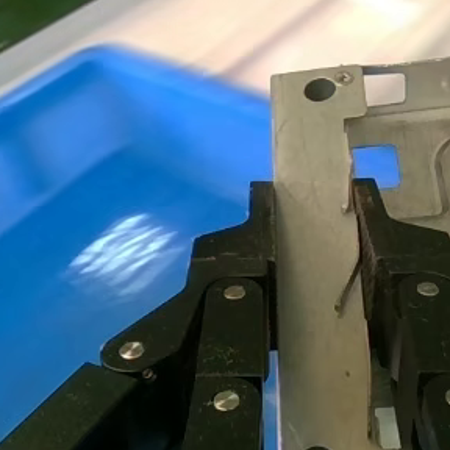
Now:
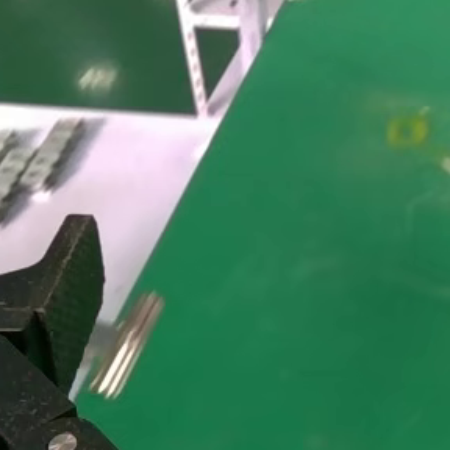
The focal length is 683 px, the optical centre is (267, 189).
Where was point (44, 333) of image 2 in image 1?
on the gripper
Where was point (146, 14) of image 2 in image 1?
out of view
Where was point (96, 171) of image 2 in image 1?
out of view
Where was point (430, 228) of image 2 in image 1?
out of view
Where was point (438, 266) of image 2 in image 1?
out of view
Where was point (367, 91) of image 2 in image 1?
out of view
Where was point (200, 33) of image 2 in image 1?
out of view
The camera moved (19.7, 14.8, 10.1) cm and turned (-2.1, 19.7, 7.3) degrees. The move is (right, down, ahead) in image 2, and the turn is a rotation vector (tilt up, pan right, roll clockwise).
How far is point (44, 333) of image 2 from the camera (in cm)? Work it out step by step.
Same point in image 1: it moves with the camera, so can't triangulate
Estimated depth ≈ 11.9 cm
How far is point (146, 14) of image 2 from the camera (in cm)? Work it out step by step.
Same point in image 1: out of view, so can't triangulate
Estimated depth ≈ 239.2 cm
